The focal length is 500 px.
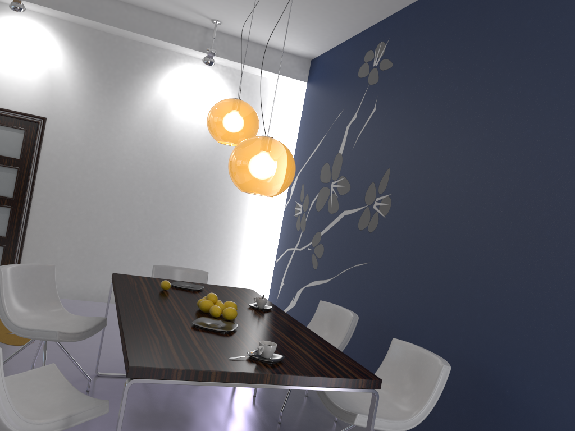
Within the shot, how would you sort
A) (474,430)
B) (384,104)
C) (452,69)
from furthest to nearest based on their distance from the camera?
(384,104), (452,69), (474,430)

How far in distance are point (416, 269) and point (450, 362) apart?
743 millimetres

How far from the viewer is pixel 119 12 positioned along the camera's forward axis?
565 centimetres

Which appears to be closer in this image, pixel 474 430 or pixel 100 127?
pixel 474 430

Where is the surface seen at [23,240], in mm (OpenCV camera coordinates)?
(-3029, 286, 5709)

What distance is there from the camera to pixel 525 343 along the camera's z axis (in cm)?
274

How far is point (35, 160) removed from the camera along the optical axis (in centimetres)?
570

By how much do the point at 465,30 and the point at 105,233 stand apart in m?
4.52

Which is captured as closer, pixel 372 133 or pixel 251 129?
pixel 251 129

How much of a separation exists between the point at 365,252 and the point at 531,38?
7.03 ft

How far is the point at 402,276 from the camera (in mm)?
3890

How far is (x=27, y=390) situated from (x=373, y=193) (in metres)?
3.15

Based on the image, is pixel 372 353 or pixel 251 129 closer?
pixel 251 129

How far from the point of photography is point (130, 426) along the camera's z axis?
3.06 metres

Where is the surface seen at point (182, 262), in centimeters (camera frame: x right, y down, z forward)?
(-134, 61, 639)

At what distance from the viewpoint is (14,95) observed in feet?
18.3

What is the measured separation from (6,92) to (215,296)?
415 centimetres

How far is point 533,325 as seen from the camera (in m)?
2.71

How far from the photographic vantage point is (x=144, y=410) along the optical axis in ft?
10.9

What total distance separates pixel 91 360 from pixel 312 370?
2.56 m

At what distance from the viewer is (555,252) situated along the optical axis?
2660 mm

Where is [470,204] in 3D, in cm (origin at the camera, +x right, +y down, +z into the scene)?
(122, -7, 332)

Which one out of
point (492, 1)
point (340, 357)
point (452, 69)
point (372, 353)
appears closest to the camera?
point (340, 357)
